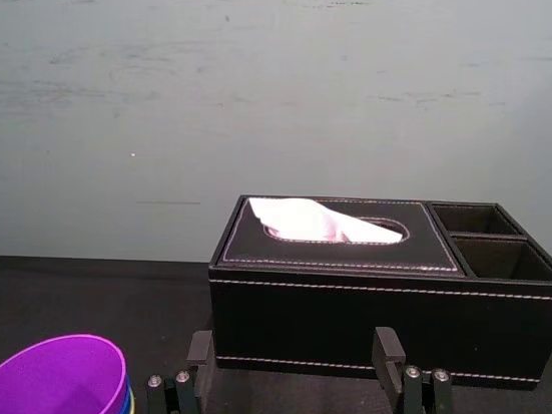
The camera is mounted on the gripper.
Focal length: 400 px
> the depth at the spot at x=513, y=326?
around 262 mm
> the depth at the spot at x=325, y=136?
around 632 mm
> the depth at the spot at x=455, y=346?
around 274 mm
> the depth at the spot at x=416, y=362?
around 284 mm
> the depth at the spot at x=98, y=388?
around 205 mm
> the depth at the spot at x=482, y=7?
around 541 mm
